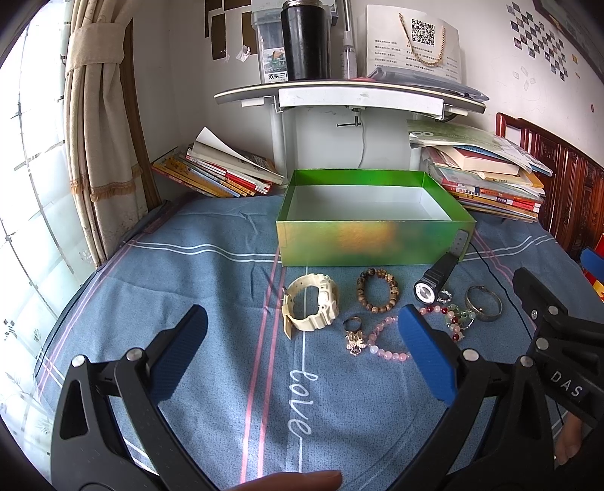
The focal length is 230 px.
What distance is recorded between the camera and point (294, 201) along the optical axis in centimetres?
42.2

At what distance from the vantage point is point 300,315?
9.84 inches

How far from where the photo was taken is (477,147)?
31.4 cm

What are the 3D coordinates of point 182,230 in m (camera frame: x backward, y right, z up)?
(-0.418, -0.236, 0.019)

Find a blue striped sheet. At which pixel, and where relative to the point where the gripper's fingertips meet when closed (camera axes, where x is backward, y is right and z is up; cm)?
(210, 272), offset (-17.1, -12.5, -1.1)

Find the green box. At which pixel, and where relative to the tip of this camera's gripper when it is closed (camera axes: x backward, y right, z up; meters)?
(372, 244), offset (-0.153, 0.090, 0.028)

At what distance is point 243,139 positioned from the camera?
58.1cm

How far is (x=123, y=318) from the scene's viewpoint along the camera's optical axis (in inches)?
9.36

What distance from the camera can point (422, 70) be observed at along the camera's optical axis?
13.58 inches

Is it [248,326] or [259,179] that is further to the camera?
[259,179]

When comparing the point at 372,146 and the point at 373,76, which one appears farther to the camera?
the point at 372,146

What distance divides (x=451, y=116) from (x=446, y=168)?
0.171 m

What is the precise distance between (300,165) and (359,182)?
0.235m

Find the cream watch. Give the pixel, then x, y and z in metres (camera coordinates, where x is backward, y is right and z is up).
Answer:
(311, 306), at (-0.260, 0.011, -0.076)

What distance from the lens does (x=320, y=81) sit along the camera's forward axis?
10.63 inches

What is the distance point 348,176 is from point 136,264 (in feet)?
1.408

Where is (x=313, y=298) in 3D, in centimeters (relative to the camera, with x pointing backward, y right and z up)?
(-26.8, 1.4, -7.0)

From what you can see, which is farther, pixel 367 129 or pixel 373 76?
pixel 367 129

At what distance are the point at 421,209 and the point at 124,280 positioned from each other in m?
0.565

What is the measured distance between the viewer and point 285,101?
0.927ft
